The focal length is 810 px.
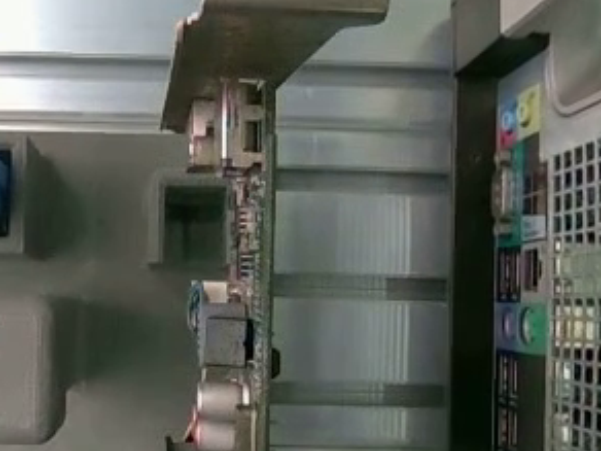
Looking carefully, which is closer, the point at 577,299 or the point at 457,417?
the point at 577,299

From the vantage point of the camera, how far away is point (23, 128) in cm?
29.6

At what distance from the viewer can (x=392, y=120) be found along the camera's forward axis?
12.53 inches

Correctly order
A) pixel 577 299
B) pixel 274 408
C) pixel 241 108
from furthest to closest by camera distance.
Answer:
1. pixel 274 408
2. pixel 577 299
3. pixel 241 108

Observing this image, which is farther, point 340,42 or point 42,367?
point 340,42

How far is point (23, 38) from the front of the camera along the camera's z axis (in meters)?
0.299

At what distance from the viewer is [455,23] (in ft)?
1.025

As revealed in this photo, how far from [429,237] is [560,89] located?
7.6cm

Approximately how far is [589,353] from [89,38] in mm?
202

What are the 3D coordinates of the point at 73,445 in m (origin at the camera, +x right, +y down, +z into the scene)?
(-0.082, 0.080, 0.281)

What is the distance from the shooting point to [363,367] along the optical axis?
30.7 centimetres

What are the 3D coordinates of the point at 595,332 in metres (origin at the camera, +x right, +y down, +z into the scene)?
(0.079, 0.030, 0.233)

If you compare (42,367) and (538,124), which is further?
(538,124)

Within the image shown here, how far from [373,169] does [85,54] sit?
117 millimetres

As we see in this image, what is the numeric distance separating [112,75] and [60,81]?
0.020 m

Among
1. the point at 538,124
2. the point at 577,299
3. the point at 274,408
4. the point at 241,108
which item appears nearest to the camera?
the point at 241,108

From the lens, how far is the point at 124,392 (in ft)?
0.939

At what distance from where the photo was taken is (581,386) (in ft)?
0.782

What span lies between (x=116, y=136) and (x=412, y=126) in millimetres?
111

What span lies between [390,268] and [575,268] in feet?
0.262

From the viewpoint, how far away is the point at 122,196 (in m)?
0.293

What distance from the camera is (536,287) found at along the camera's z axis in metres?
0.270

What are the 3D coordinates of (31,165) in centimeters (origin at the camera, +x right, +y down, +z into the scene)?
(-8.8, -2.0, 26.0)
